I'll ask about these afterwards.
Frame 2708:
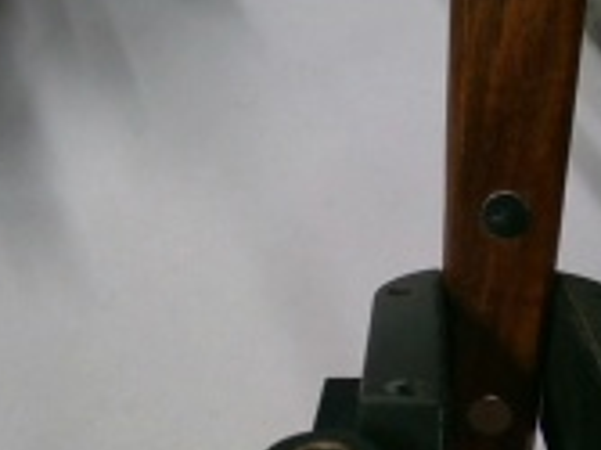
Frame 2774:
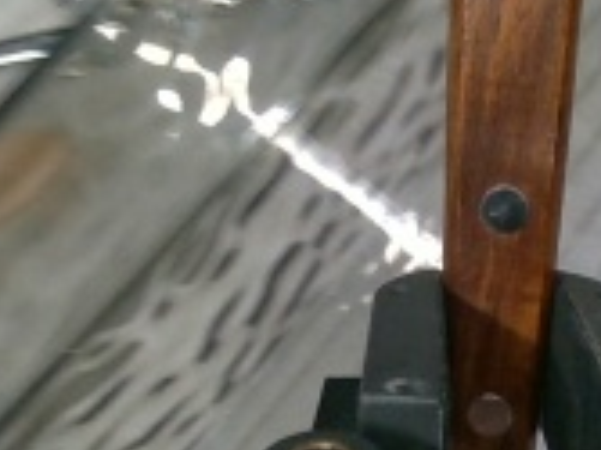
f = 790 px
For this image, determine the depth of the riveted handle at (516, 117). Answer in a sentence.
Measured from the camera, the riveted handle at (516, 117) is 81 mm away.
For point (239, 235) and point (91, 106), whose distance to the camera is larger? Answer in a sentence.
For point (239, 235) versus point (91, 106), the deeper object is point (239, 235).
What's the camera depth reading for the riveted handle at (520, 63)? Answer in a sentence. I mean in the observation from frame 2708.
The scene depth at the riveted handle at (520, 63) is 80 mm.
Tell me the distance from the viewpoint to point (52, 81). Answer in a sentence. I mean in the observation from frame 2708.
From the lens, point (52, 81) is about 300 mm away.
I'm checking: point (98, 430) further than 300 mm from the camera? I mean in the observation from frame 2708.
nope
